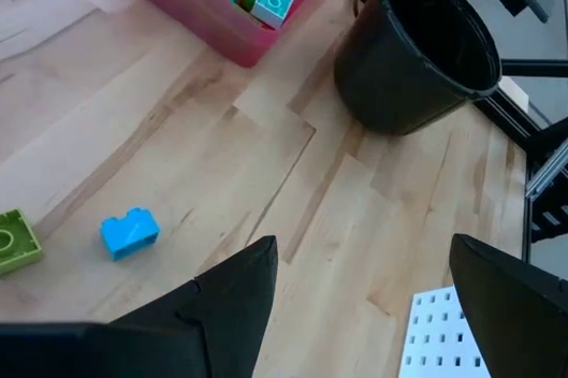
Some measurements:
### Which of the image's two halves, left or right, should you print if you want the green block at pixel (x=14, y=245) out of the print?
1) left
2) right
2

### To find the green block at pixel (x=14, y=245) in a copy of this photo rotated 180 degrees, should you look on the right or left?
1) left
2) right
2

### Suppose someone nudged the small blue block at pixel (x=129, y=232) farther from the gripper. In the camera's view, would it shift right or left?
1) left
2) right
1

